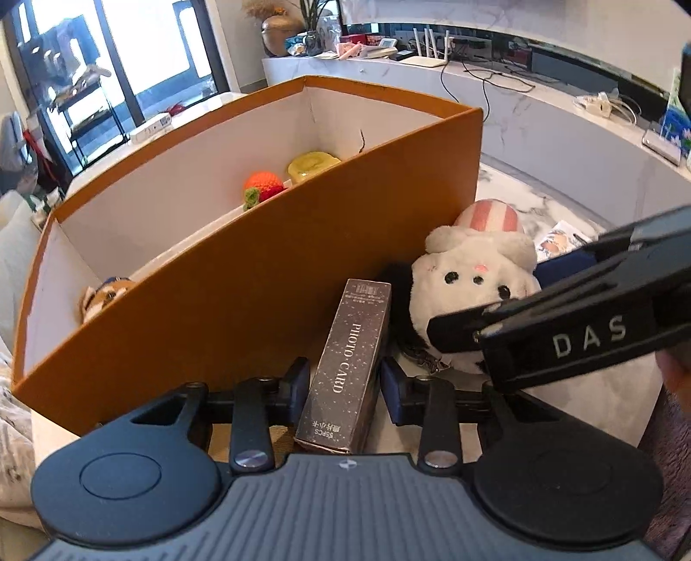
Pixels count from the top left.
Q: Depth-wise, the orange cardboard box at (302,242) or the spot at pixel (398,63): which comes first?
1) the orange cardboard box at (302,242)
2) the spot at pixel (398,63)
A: 1
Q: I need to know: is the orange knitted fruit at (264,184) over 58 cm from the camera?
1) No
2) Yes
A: 1
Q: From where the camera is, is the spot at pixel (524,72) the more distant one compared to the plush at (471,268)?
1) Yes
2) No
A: 1
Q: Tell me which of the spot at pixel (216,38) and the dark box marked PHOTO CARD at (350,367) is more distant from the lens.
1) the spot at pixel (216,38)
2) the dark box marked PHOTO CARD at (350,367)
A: 1
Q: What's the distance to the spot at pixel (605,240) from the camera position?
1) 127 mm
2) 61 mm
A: 1
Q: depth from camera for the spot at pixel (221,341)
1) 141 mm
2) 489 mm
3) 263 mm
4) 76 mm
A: 1
